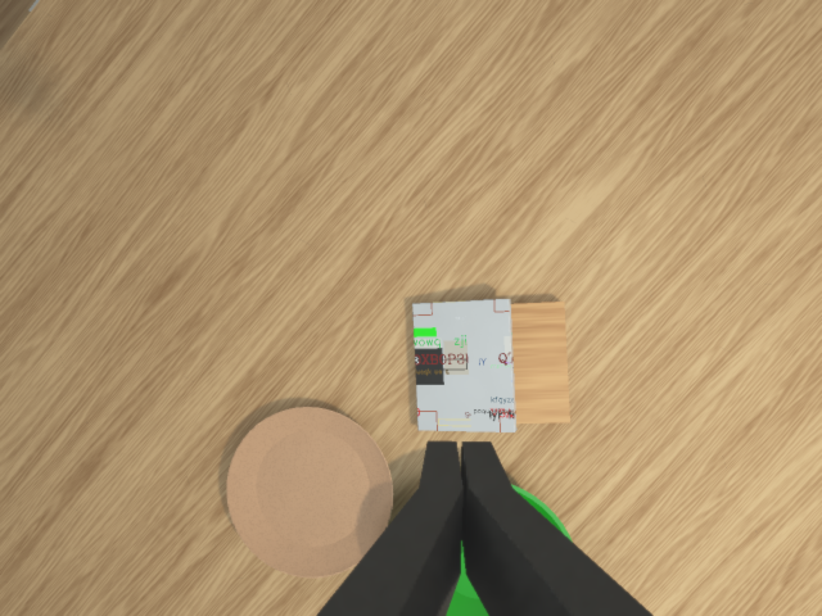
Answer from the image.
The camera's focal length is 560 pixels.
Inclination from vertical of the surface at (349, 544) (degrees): 65
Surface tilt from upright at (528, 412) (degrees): 90
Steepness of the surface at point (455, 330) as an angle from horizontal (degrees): 12
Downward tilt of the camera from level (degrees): 84
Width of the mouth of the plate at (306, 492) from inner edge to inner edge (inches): 5.3
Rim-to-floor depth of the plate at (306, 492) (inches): 0.4
